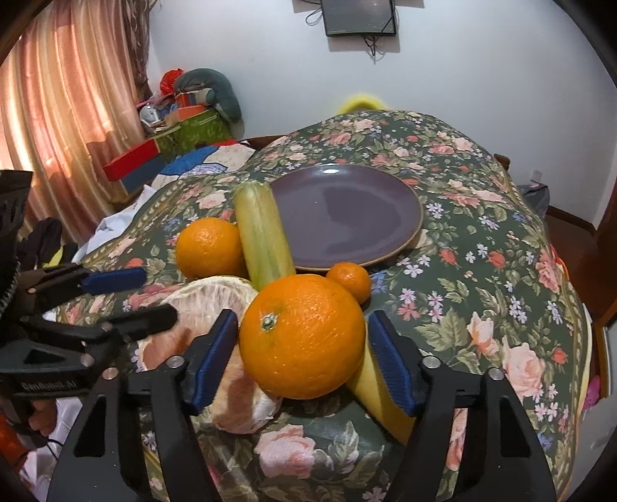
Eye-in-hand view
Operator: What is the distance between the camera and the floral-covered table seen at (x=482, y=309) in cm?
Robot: Depth: 14.8 centimeters.
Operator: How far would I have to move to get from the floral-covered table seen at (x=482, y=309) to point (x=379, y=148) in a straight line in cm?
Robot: About 43.3 centimeters.
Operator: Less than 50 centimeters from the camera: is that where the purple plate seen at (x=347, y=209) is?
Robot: Yep
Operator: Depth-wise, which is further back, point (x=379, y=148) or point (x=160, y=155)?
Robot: Point (x=160, y=155) is further.
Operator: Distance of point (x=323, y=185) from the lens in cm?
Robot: Around 30.2 centimeters.
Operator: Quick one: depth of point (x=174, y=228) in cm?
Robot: Looks like 27.8 centimeters.
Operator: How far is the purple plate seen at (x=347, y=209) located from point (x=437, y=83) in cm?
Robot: Around 133.1 centimeters.
